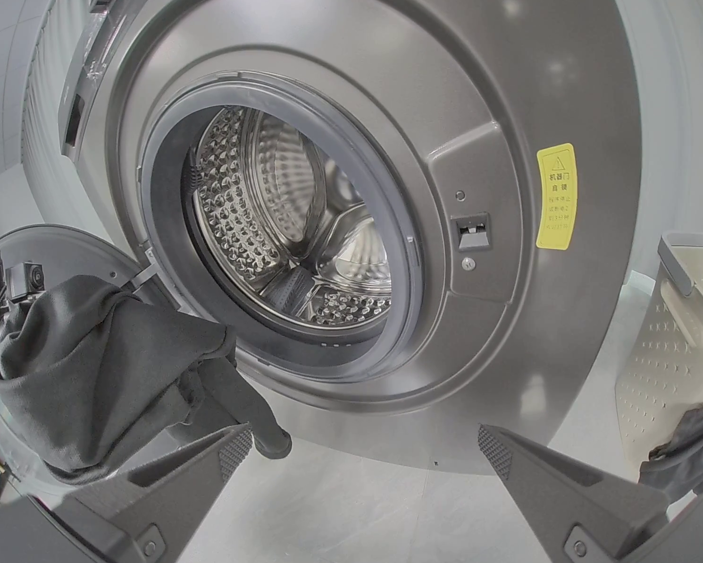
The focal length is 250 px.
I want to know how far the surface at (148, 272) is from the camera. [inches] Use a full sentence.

Relative to the camera, the surface at (148, 272) sits at a depth of 11.5 in.

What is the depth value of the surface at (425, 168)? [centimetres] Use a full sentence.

The camera is separated from the surface at (425, 168) by 12.5 cm.

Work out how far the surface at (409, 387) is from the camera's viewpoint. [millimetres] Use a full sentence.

Looking through the camera, the surface at (409, 387) is about 239 mm away.

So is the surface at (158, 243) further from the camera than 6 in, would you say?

yes

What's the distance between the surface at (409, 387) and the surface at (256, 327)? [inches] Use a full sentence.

The real-world distance between the surface at (409, 387) and the surface at (256, 327) is approximately 9.4 in.

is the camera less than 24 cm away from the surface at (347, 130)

yes

